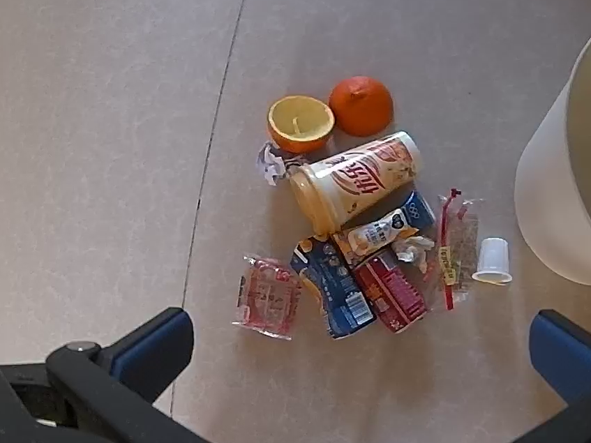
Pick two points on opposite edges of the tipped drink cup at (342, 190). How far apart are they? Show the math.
Physical size ≈ 13.5 cm
Edges: (299, 204), (417, 167)
Size in pixels = √((417 - 299)² + (204 - 167)²) = 124 px
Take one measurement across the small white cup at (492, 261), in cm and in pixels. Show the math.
Physical size ≈ 5.2 cm
Edges: (492, 237), (492, 284)
Size in pixels = 284 - 237 = 47 px
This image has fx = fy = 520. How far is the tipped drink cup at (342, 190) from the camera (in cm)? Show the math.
Distance from the camera = focal length · physical size / size in pixels = 520 · 13.5 / 124 = 56.6 cm
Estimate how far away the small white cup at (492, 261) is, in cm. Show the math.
Distance from the camera = focal length · physical size / size in pixels = 520 · 5.2 / 47 = 57.5 cm
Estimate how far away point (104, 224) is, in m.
0.596
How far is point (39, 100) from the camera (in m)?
0.637
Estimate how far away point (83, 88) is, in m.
0.636
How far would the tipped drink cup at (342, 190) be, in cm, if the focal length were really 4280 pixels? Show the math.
Distance from the camera = focal length · physical size / size in pixels = 4280 · 13.5 / 124 = 466.0 cm
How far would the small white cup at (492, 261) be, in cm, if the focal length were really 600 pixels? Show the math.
Distance from the camera = focal length · physical size / size in pixels = 600 · 5.2 / 47 = 66.4 cm
